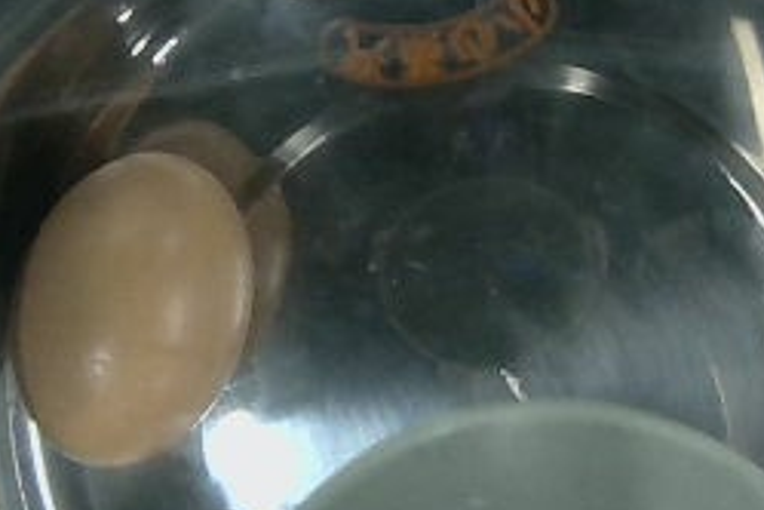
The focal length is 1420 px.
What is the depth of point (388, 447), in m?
0.160
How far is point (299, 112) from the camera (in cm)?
26.3
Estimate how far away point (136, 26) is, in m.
0.224
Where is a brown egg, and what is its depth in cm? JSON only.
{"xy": [136, 290], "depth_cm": 24.5}
